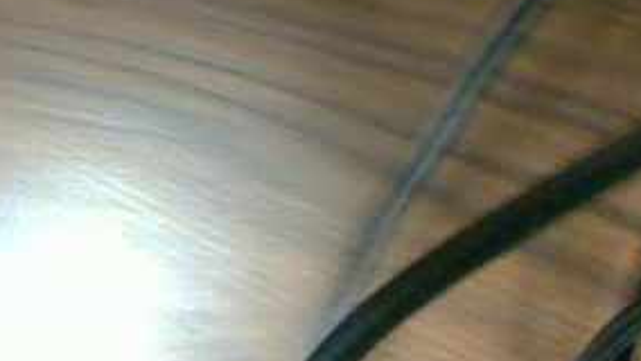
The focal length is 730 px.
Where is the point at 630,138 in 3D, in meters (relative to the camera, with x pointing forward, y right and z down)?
(0.106, 0.043, -0.006)

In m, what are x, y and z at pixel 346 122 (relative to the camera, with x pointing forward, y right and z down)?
(0.126, 0.004, -0.010)

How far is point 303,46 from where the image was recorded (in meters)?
0.13

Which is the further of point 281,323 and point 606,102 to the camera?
point 281,323

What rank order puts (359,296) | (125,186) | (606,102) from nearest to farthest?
(606,102)
(359,296)
(125,186)

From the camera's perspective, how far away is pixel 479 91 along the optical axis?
0.12 metres

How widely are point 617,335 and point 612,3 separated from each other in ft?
0.15

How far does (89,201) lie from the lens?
0.515ft

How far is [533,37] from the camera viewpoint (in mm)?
110

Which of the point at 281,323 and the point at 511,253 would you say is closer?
the point at 511,253

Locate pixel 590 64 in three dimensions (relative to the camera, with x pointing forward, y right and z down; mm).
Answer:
(107, 38, -16)

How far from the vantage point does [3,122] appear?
6.52 inches

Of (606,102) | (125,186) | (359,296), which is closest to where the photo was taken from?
(606,102)

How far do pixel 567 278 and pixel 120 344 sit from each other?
0.316 ft

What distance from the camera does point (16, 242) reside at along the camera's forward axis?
170 millimetres

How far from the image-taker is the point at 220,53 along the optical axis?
0.14 meters

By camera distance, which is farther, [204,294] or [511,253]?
[204,294]

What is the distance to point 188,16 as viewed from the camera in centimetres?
13.8

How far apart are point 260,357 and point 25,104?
0.08 metres

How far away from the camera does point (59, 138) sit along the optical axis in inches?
6.22

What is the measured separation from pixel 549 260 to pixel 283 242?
0.05 meters
